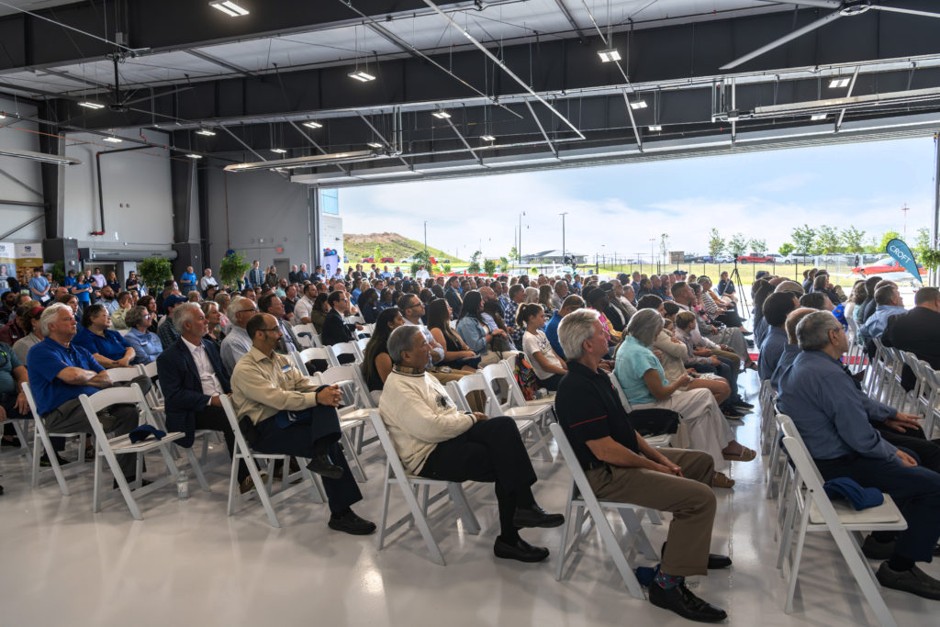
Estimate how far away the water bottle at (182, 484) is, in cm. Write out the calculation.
Endpoints: (182, 470), (183, 499)
Actual size ≈ 19.6 cm
Size in pixels = sqrt((183 - 182)^2 + (499 - 470)^2) = 29 px
Focal length ≈ 600 px
Depth = focal length * actual size / size in pixels = 600 * 19.6 / 29 = 405.5 cm
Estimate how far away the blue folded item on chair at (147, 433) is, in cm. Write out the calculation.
Endpoints: (128, 437), (165, 432)
Actual size ≈ 23.5 cm
Size in pixels = sqrt((165 - 128)^2 + (437 - 432)^2) = 37 px
Depth = focal length * actual size / size in pixels = 600 * 23.5 / 37 = 381.1 cm
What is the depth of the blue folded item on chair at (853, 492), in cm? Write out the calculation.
Endpoints: (824, 483), (881, 504)
Actual size ≈ 24.7 cm
Size in pixels = sqrt((881 - 824)^2 + (504 - 483)^2) = 61 px
Depth = focal length * actual size / size in pixels = 600 * 24.7 / 61 = 243.0 cm
